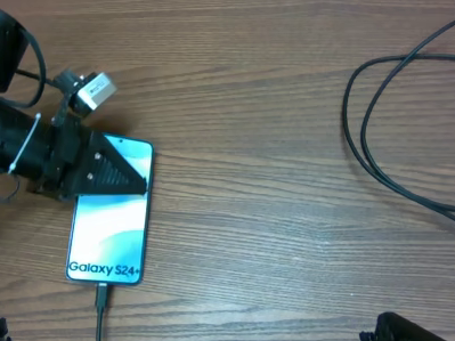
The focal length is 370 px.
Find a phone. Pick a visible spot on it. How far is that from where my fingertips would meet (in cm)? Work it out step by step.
Where the fingertips would meet: pixel (194, 330), depth ≈ 9.5 cm
Phone: pixel (105, 254), depth ≈ 38.1 cm
Forward = object depth - fingertip depth = 38.1 - 9.5 = 28.6 cm
Right of the fingertips ≈ -9.2 cm
Down from the fingertips ≈ 2.7 cm
Straight-line distance = √(forward² + right² + down²) = √(28.6² + (-9.2)² + 2.7²) = 30.2 cm
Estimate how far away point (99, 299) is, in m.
0.376
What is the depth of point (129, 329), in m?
0.374
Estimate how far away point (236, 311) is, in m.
0.365
